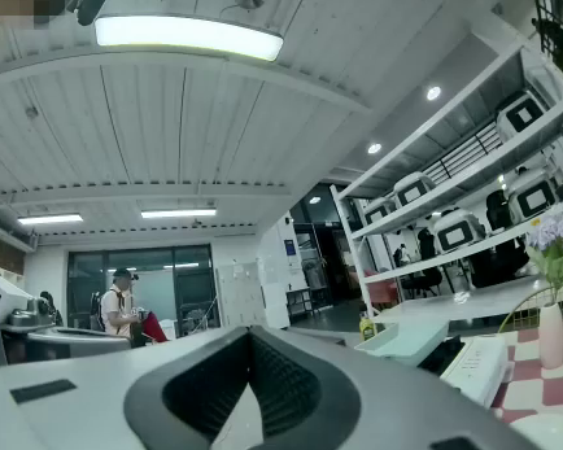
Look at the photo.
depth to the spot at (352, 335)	255.9 cm
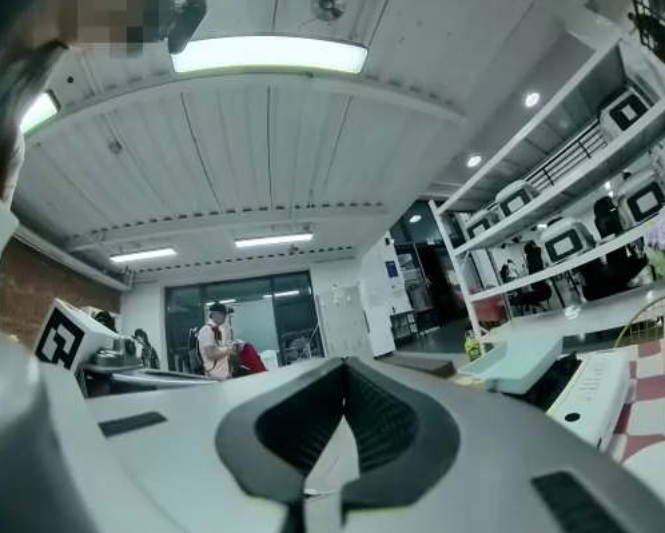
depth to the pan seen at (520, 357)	33.4 cm
